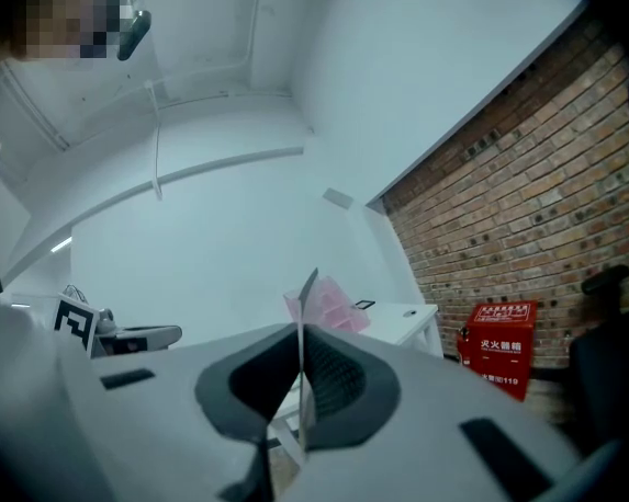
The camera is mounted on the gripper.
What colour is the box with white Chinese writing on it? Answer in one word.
Red
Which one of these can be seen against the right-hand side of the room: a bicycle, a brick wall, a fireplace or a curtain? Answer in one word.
Brick
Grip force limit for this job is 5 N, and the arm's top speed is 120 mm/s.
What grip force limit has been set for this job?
5 N
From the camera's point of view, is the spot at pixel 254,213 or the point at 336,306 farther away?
spot at pixel 254,213
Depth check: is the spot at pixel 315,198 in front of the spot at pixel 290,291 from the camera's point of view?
Nope
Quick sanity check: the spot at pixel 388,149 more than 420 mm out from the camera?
Yep
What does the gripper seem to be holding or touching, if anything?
A thin, flat object seen edge-on
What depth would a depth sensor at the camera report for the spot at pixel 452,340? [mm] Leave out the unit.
915
